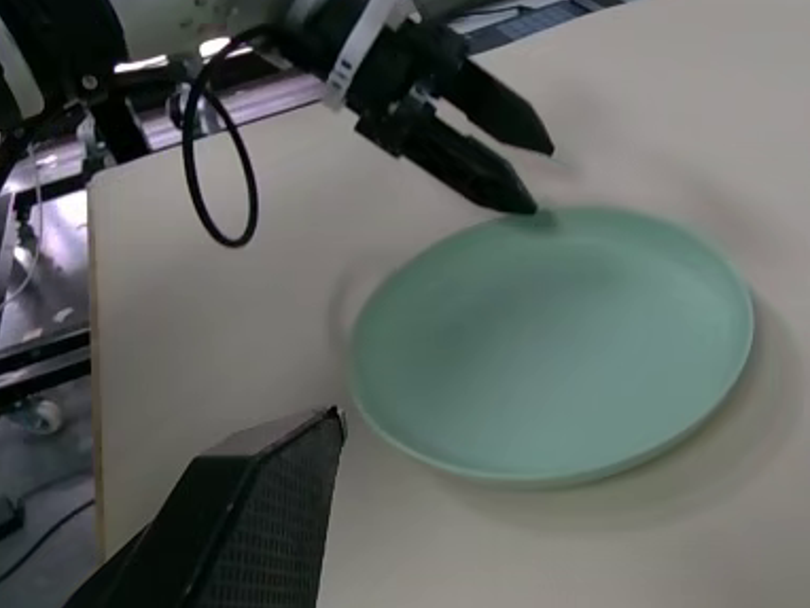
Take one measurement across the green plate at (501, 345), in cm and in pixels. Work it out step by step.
Real span ≈ 18.3 cm
Edges: (350, 345), (751, 345)
Span in the image = 751 − 350 = 401 px
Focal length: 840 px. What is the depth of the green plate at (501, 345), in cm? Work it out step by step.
Distance = focal length × real span / span in the image = 840 × 18.3 / 401 = 38.3 cm
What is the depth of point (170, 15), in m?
0.348
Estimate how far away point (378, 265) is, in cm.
46.9
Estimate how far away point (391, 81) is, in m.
0.399
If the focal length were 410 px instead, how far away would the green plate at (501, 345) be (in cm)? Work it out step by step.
Distance = focal length × real span / span in the image = 410 × 18.3 / 401 = 18.7 cm
